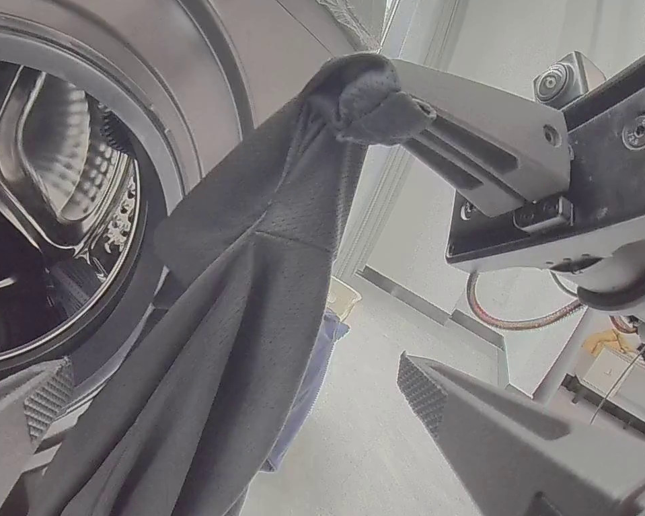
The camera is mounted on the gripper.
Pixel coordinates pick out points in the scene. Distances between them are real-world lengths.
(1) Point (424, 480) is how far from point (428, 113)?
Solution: Approximately 108.1 cm
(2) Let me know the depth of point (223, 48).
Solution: Approximately 19.9 cm
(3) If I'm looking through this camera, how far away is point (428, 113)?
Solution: Approximately 8.8 cm
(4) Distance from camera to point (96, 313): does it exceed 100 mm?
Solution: Yes
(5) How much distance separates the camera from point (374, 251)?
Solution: Approximately 263.7 cm
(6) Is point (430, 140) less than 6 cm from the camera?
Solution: No
